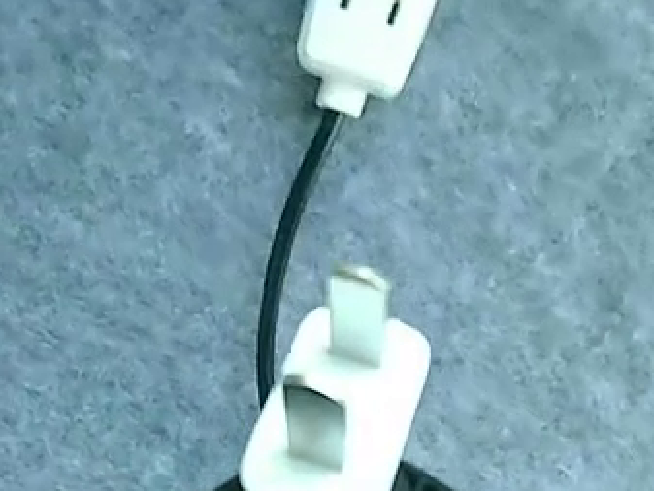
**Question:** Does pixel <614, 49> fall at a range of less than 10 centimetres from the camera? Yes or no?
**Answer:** No.

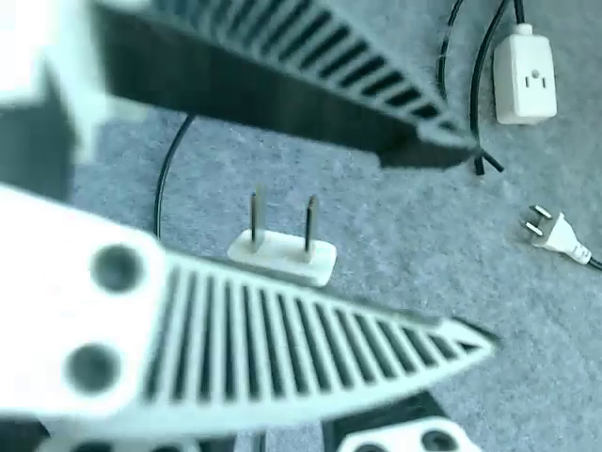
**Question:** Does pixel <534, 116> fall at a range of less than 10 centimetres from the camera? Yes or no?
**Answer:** No.

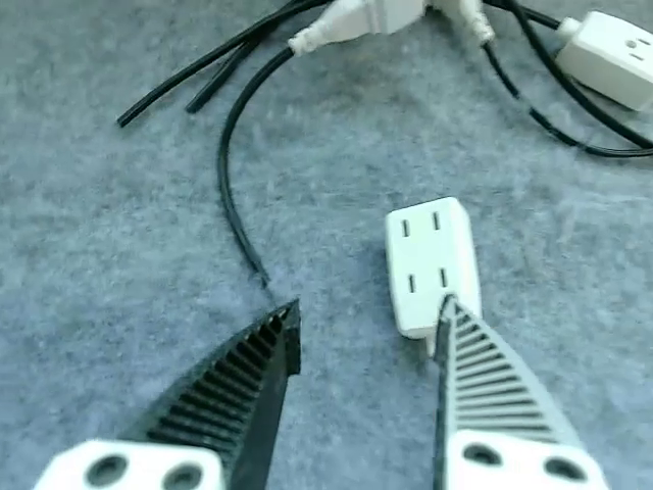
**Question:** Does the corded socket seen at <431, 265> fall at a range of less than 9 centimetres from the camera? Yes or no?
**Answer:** No.

